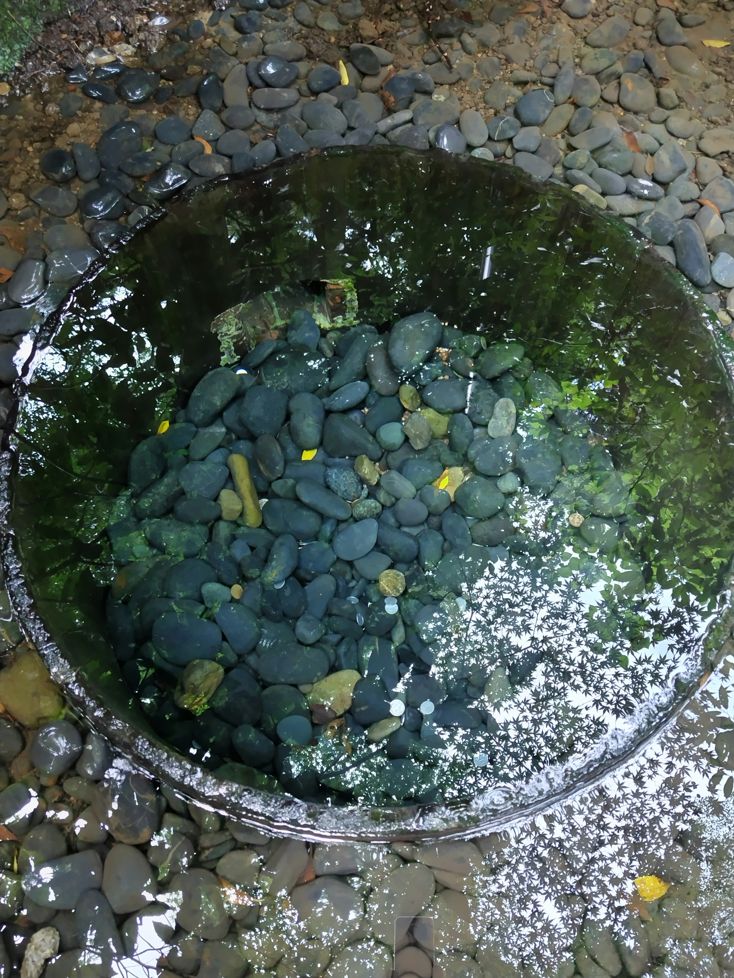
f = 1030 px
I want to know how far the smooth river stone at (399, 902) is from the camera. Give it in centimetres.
About 125.7 cm.
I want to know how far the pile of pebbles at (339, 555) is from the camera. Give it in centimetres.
About 157.7 cm.
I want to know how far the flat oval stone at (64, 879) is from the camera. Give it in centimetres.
About 127.1 cm.
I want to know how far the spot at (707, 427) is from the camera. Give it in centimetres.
About 152.7 cm.
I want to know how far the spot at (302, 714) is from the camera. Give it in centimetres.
About 144.3 cm.
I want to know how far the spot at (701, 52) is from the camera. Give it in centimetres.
About 194.0 cm.
